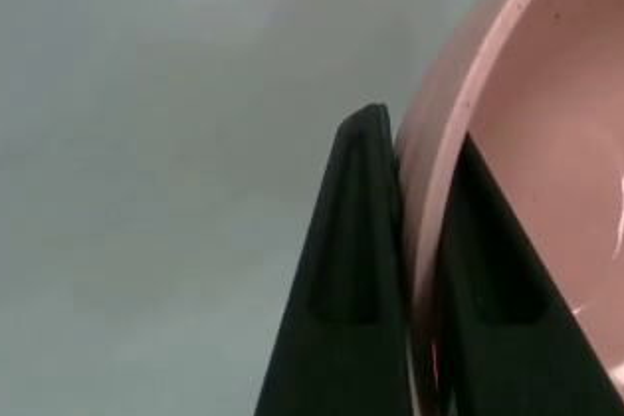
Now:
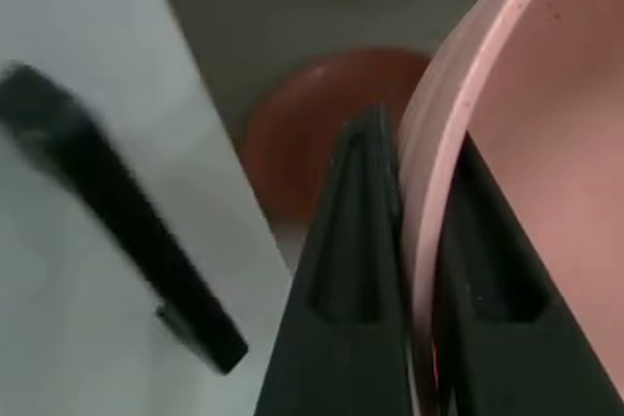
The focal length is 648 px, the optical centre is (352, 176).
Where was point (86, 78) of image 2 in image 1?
out of view
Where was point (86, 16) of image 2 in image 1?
out of view
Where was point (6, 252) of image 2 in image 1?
out of view
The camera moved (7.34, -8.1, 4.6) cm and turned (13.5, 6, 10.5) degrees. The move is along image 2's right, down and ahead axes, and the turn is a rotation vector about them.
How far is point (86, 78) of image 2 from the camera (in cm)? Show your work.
Same point in image 1: out of view, so can't triangulate
Estimated depth ≈ 11.2 cm
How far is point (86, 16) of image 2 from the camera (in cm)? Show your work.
Same point in image 1: out of view, so can't triangulate
Estimated depth ≈ 10.7 cm
